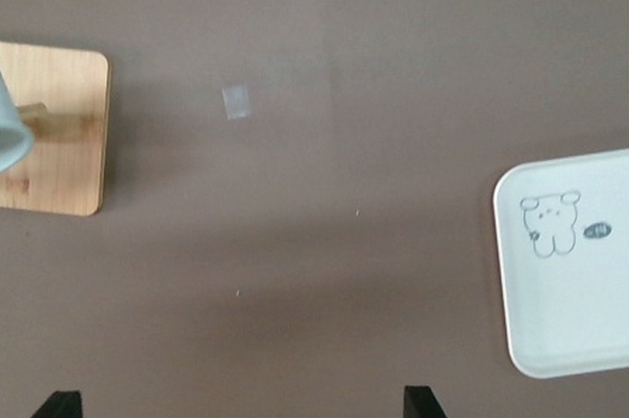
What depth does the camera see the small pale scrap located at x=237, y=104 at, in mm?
approximately 530 mm

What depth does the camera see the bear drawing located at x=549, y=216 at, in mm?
approximately 537 mm

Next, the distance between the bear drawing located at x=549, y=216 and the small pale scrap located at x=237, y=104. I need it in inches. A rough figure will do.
approximately 13 in

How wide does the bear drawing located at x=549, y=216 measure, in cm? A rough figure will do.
approximately 5 cm

